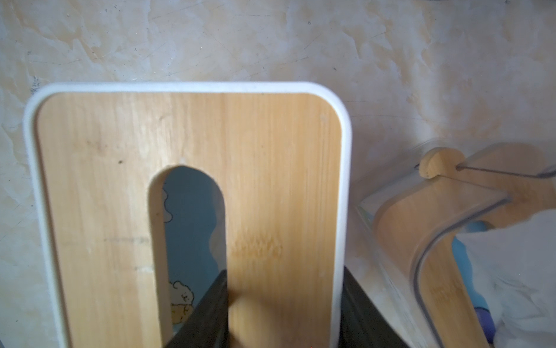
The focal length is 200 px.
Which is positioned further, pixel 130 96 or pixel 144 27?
pixel 144 27

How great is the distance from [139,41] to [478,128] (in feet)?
1.033

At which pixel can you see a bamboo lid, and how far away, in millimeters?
[272, 179], 77 millimeters

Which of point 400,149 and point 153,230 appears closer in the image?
point 153,230

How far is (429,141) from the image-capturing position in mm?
180

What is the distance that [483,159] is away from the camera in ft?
0.385

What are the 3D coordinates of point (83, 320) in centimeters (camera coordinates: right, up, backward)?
(-8.5, -5.9, -8.9)

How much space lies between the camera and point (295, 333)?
0.084 meters

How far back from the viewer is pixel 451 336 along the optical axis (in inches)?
5.45

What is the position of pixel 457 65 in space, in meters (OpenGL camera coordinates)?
(0.159, 0.090, -0.170)

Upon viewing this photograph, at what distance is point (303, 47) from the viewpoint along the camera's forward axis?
0.172 meters

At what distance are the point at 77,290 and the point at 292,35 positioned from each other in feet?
0.672

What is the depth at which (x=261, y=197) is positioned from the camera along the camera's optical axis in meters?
0.078

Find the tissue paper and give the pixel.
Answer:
[192, 216]

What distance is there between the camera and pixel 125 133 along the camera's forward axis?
0.078m

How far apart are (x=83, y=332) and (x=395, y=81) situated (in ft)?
0.828

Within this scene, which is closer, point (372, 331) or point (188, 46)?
point (372, 331)

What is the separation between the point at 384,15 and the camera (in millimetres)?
166

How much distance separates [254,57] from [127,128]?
13.1 centimetres
